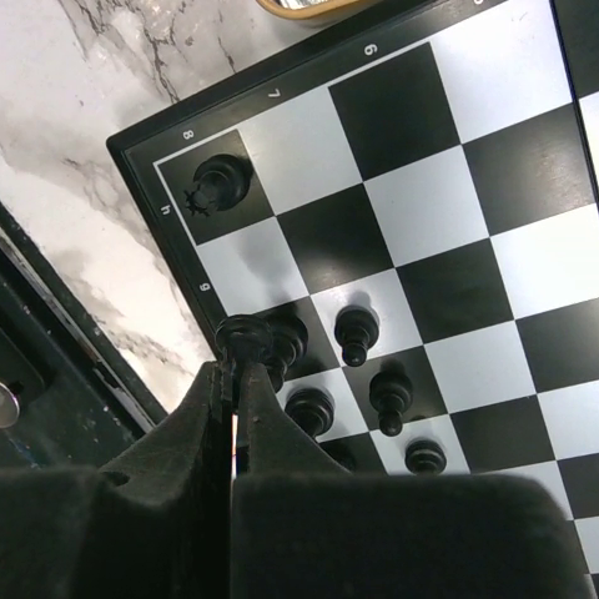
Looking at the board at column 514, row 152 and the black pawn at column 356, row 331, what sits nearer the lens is the board.
